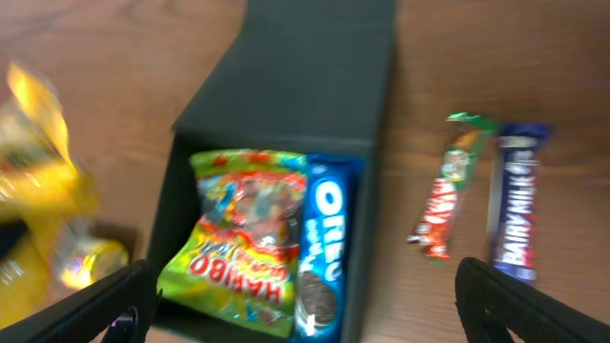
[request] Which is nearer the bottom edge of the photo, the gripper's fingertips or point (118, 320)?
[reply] Point (118, 320).
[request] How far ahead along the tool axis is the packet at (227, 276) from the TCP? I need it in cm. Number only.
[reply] 16.8
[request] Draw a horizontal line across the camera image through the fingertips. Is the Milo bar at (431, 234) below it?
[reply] No.
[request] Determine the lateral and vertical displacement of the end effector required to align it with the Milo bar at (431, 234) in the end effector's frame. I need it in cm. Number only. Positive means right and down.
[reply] 11.2, 9.2
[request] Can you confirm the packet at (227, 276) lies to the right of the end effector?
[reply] No.
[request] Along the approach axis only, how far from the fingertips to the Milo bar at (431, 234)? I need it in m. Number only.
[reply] 0.151
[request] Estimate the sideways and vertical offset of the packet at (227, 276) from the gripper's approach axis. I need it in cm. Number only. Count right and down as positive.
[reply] -7.7, 15.8
